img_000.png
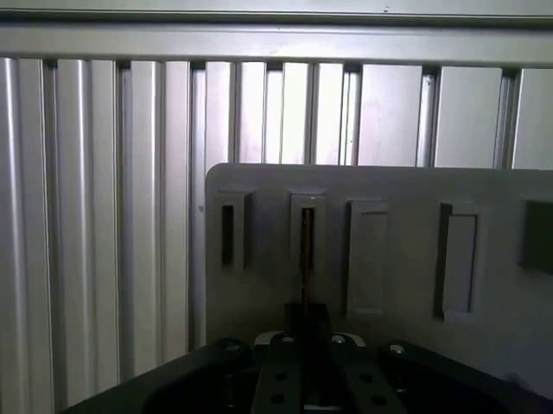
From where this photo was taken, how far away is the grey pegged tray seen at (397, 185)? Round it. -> About 0.17 m
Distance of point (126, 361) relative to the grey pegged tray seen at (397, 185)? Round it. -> About 0.18 m
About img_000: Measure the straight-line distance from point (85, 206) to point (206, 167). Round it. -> About 0.07 m
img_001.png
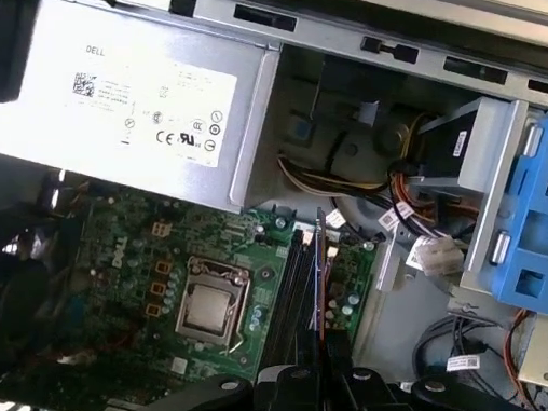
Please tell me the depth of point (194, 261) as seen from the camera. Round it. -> About 0.35 m
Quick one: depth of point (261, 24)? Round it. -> About 0.19 m
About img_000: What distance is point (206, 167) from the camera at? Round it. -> About 0.18 m
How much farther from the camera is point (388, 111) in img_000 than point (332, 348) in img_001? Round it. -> 0.03 m
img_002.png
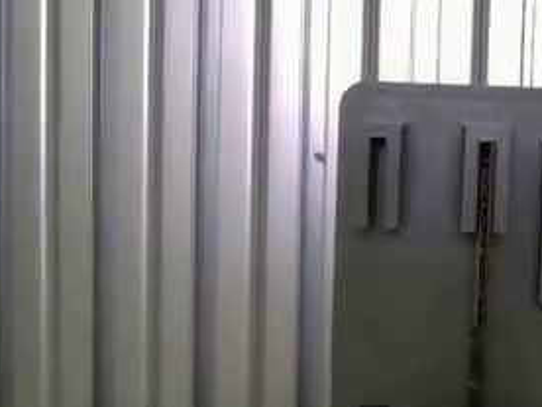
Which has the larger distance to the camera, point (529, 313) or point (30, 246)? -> Point (30, 246)
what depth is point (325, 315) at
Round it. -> About 0.29 m
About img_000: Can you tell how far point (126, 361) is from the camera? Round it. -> About 0.20 m
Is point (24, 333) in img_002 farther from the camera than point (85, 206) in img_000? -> Yes
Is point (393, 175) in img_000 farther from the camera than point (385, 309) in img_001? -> No
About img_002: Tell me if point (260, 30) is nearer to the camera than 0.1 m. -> No
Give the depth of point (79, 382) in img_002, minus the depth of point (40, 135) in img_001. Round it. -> 0.11 m
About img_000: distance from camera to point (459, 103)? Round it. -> About 0.17 m
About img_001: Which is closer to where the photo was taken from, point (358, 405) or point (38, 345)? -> Point (358, 405)
